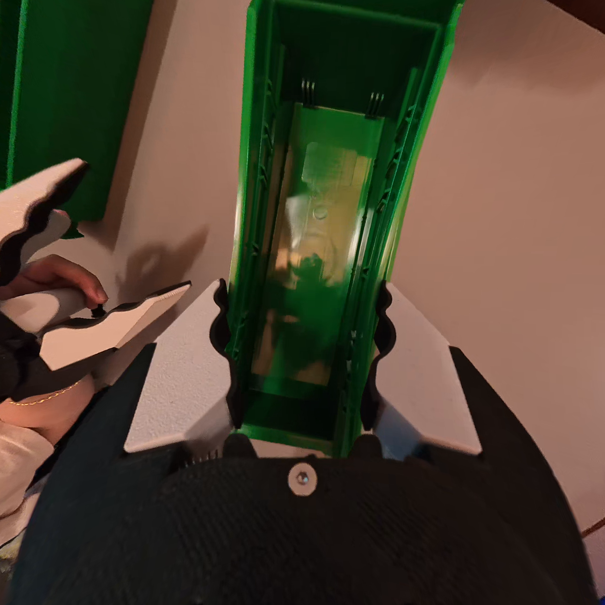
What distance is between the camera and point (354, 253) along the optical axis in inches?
8.02

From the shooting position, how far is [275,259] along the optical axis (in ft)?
0.679

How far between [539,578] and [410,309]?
77 millimetres

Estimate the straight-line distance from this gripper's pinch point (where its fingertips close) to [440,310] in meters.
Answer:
0.202

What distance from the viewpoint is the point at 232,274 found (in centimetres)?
14.2

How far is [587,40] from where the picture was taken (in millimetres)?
203

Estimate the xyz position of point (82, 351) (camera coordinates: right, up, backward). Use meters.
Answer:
(-0.146, -0.032, -0.168)

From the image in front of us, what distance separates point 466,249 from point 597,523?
422 mm

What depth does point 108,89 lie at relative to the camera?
0.235 metres

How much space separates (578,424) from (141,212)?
56.9cm

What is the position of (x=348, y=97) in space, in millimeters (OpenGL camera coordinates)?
(34, 149, -185)

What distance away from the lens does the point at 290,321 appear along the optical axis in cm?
21.5

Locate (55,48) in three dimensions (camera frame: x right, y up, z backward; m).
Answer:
(-0.179, 0.184, -0.184)

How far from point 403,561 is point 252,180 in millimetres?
156

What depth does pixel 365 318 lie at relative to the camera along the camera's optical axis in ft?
0.486

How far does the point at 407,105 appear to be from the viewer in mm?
153

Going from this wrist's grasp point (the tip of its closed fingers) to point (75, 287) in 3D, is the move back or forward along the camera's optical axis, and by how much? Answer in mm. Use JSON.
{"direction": "forward", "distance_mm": 66}

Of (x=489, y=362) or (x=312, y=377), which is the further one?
(x=489, y=362)

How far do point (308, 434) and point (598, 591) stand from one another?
58.1 cm

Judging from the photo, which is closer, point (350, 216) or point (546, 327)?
point (350, 216)

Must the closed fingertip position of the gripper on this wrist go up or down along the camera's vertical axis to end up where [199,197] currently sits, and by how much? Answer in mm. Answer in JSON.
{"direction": "up", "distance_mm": 102}

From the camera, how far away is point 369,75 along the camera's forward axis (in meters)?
0.167

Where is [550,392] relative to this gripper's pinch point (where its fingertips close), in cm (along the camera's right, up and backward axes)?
(28.4, -11.7, -13.9)

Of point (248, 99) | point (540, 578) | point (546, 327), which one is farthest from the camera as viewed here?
point (546, 327)

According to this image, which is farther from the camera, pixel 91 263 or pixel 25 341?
pixel 91 263

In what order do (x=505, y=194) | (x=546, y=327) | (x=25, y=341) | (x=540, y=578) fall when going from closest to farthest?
(x=540, y=578) < (x=25, y=341) < (x=505, y=194) < (x=546, y=327)

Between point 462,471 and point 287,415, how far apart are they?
0.526 ft
